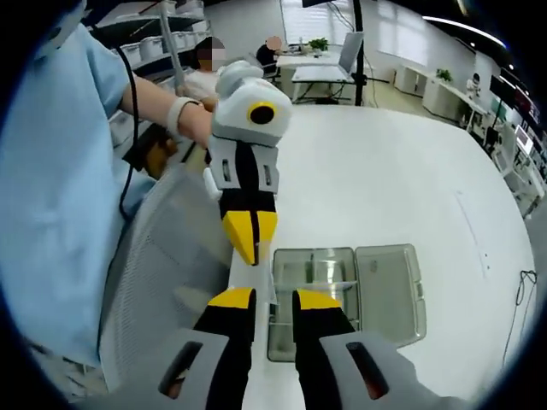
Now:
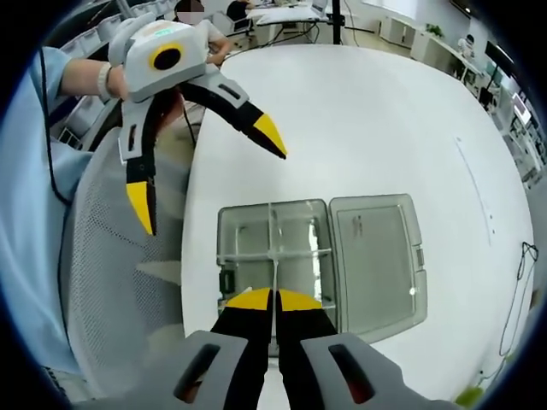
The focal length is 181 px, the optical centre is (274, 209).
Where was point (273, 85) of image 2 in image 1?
[308, 146]
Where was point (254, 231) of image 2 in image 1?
[294, 269]
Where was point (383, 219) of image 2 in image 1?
[392, 262]
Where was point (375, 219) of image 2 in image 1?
[387, 262]
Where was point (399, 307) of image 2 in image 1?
[404, 327]
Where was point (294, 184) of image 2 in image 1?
[327, 235]
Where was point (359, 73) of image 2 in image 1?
[378, 136]
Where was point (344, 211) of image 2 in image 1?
[364, 256]
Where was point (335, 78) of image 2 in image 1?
[359, 142]
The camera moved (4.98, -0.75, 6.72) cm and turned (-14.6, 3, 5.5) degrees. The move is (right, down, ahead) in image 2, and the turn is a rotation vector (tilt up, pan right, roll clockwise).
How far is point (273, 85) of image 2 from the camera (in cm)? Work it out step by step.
In image 1: (308, 146)
Lens distortion: too large to triangulate
Depth by eye ≈ 34.1 cm
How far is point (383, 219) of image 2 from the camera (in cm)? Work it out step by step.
In image 1: (392, 262)
Lens distortion: too large to triangulate
Depth by eye ≈ 18.7 cm
